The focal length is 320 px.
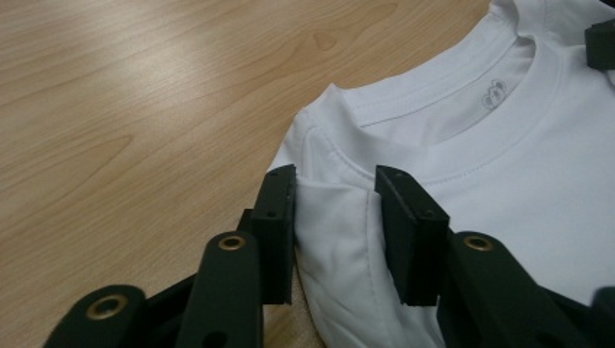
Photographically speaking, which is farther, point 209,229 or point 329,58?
point 329,58

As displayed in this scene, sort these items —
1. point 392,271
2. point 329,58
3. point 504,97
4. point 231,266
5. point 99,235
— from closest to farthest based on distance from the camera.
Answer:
point 231,266 < point 392,271 < point 99,235 < point 504,97 < point 329,58

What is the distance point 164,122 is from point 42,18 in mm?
111

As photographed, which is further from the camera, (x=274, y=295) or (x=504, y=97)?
(x=504, y=97)

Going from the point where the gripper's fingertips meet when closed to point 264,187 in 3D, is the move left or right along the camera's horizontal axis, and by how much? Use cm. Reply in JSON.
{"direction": "left", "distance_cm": 2.1}

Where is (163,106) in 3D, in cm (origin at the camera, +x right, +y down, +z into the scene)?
(-6.4, -3.0, 13.9)

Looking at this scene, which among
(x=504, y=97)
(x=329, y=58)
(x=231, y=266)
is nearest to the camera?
(x=231, y=266)

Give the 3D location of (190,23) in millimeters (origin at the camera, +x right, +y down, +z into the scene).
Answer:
(-64, -83, 172)

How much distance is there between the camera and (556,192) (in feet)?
0.334

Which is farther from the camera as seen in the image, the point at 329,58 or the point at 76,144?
the point at 329,58

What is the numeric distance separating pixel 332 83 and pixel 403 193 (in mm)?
83

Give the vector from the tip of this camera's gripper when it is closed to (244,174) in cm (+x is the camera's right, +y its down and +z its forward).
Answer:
(-3.4, -0.7, 0.8)

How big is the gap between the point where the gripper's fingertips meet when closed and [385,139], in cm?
2.7

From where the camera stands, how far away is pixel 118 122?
13.4cm

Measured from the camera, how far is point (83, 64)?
0.152 metres

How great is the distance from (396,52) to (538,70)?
6.8 cm

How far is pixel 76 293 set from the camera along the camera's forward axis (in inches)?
3.82

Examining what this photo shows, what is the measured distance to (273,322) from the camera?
0.310ft

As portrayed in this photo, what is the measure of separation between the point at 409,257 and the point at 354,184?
34 mm

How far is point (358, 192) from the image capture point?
0.093 m

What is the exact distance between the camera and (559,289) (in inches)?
3.34

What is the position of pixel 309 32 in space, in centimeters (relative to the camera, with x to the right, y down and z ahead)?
(0.1, -7.7, 17.0)

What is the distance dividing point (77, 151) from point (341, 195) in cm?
10.8

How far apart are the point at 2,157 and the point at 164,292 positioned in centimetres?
11.2

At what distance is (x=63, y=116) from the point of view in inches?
5.30

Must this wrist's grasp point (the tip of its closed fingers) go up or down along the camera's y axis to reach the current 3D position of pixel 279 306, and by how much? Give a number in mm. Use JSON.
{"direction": "down", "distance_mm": 32}

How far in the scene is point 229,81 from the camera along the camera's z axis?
148 mm
